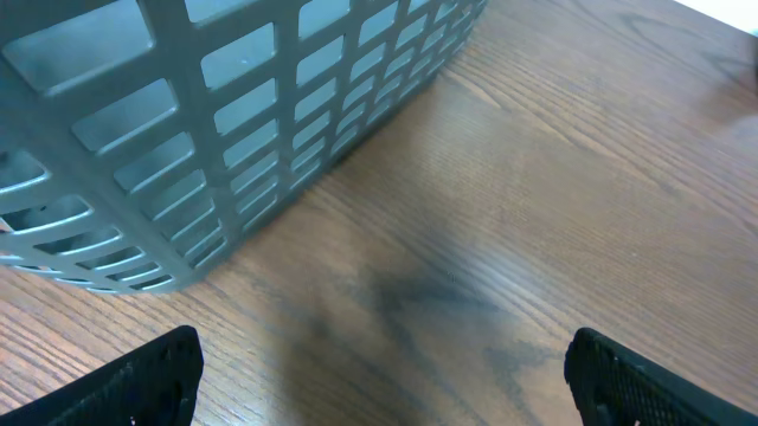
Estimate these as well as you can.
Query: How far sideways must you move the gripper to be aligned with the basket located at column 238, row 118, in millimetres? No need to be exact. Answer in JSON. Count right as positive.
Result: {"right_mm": -52}
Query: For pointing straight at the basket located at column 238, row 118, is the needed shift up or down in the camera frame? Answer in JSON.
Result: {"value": "up"}
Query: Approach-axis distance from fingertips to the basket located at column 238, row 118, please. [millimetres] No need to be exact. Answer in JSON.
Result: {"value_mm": 71}
